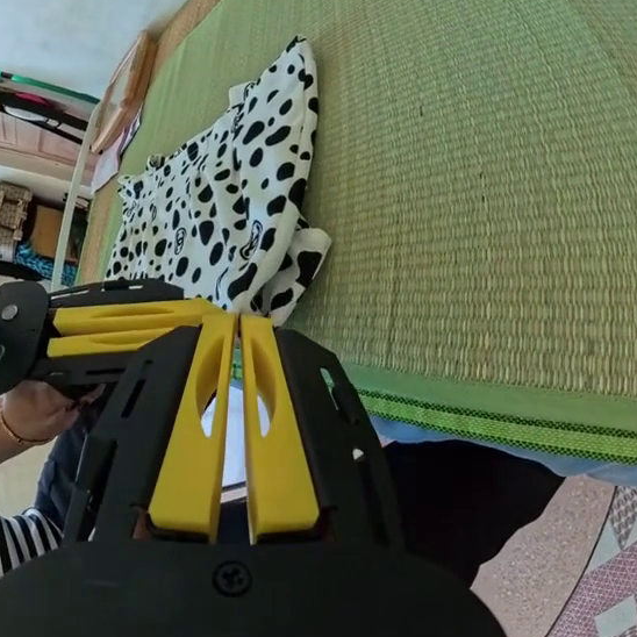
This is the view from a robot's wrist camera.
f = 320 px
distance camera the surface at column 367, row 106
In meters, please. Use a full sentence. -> Along the camera's viewing axis, the surface at column 367, row 106 is 0.256 m out.
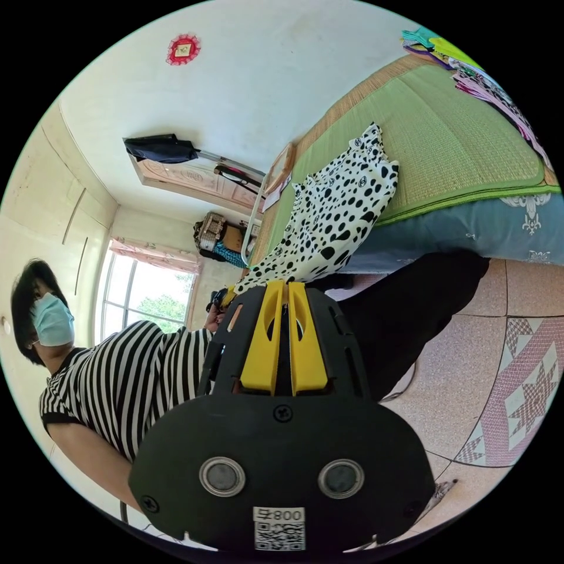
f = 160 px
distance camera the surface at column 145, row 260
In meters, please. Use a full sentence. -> Along the camera's viewing axis, the surface at column 145, row 260 is 2.562 m out.
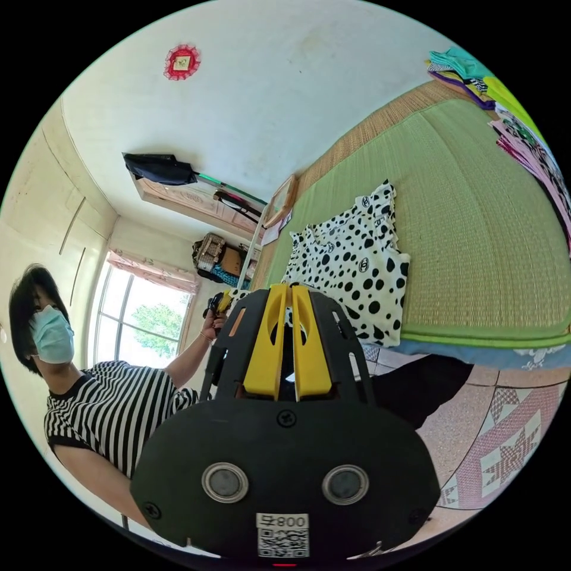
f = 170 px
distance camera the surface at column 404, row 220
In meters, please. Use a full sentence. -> Along the camera's viewing axis, the surface at column 404, row 220 is 0.343 m out.
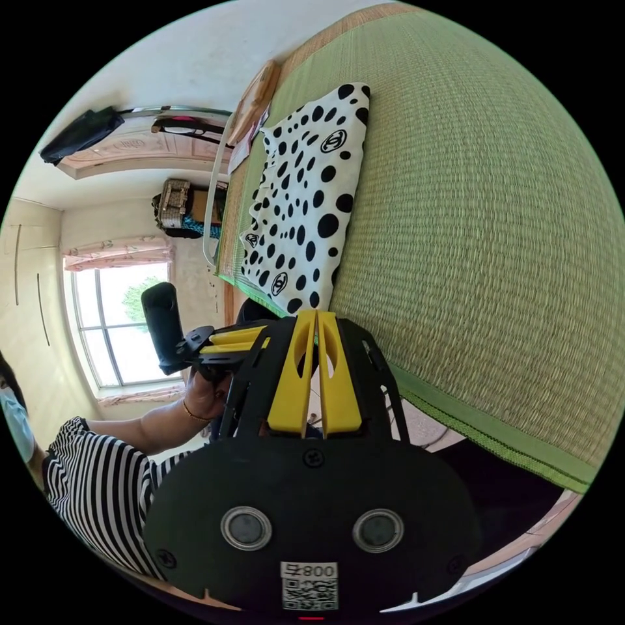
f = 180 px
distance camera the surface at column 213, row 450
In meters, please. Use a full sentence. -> Along the camera's viewing axis, the surface at column 213, row 450 is 0.044 m out.
